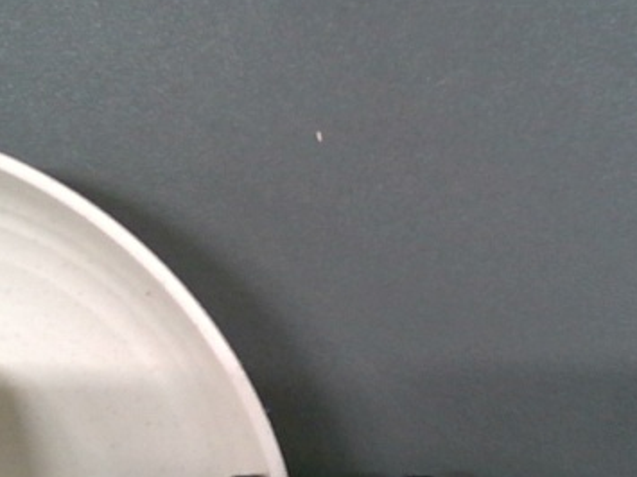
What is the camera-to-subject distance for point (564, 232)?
164mm

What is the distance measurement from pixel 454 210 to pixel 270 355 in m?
0.057

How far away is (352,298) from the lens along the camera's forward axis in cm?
16.9

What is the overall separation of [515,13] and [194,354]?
0.109 meters

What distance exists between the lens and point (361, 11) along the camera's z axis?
16.7cm

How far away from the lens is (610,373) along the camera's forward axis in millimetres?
163

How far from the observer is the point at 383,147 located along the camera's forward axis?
167 mm

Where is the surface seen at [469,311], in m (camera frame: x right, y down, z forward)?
(0.037, 0.018, 0.166)

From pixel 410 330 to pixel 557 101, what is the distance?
65 mm

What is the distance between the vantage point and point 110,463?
0.168 meters

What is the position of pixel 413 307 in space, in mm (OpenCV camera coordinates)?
(23, 17, 167)

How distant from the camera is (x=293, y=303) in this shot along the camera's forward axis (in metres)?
0.170

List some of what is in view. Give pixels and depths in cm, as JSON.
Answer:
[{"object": "plate", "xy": [0, 260], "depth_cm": 16.9}]

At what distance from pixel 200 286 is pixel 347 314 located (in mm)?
37

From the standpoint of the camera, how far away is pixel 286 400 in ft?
0.559
